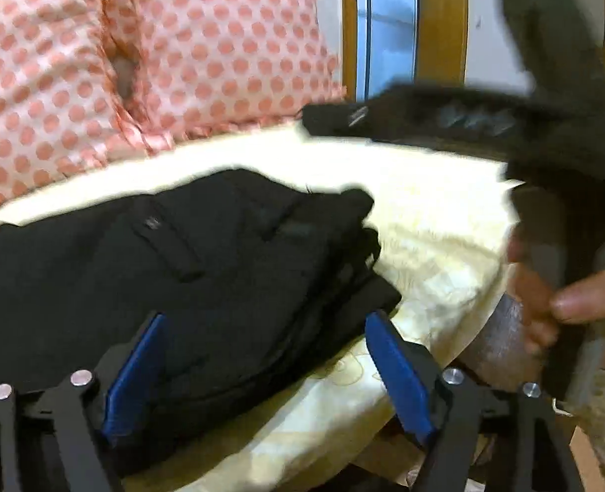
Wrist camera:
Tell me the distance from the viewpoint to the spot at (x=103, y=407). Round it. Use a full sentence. Measured from the camera, the spot at (x=103, y=407) is 6 cm away.
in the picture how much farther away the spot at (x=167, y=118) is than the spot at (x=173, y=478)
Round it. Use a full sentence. The distance from the camera to the spot at (x=167, y=118) exceeds that to the spot at (x=173, y=478) by 35 cm.
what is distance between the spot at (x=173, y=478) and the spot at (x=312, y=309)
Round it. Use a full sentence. In the real scene, the spot at (x=173, y=478) and the spot at (x=312, y=309) are separated by 11 cm, point to point.
